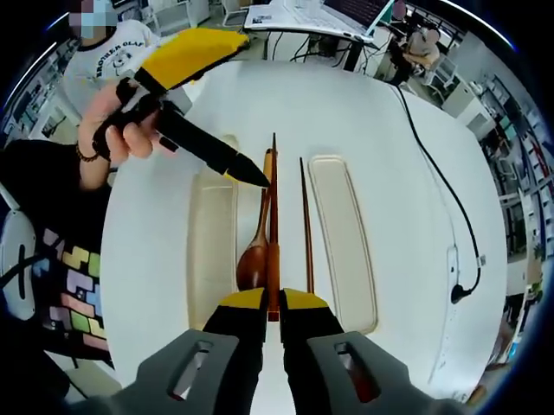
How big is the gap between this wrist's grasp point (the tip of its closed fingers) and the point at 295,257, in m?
0.07

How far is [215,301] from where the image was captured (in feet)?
0.56

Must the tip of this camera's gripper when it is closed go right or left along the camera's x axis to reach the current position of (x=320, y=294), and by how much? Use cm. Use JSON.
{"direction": "right", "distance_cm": 3.8}

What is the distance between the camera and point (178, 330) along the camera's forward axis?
0.15 meters

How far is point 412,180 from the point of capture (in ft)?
0.79

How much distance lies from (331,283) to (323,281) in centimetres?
1.1

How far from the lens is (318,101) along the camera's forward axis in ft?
0.91

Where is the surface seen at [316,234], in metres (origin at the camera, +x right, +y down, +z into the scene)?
(0.046, 0.032, 0.202)

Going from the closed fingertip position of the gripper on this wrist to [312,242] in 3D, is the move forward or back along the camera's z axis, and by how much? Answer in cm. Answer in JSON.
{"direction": "forward", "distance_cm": 7.2}

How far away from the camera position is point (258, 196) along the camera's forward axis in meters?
0.21

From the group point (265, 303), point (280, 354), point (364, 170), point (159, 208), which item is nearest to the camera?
point (265, 303)

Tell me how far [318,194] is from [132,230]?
0.25 meters

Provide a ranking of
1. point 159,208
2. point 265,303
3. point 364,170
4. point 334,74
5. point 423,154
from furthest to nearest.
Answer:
point 334,74 > point 423,154 > point 364,170 > point 159,208 > point 265,303

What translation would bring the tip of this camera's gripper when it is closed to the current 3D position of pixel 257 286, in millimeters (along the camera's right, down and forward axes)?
(-29, 22, 36)

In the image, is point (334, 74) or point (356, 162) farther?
point (334, 74)

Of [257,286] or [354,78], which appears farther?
[354,78]

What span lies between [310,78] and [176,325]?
470 mm

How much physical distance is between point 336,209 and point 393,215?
3.62 inches

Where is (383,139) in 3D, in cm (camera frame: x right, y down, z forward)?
(18.9, -11.8, 26.3)

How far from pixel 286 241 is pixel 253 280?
5.8cm

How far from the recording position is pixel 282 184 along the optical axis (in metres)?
0.22

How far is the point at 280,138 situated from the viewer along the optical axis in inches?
9.54

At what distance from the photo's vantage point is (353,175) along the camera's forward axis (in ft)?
0.76

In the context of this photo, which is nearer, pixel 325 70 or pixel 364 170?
pixel 364 170

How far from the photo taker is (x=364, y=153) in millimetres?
247

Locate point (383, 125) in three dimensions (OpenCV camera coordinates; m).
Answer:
(0.202, -0.153, 0.276)

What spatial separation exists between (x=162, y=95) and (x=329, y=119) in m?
0.24
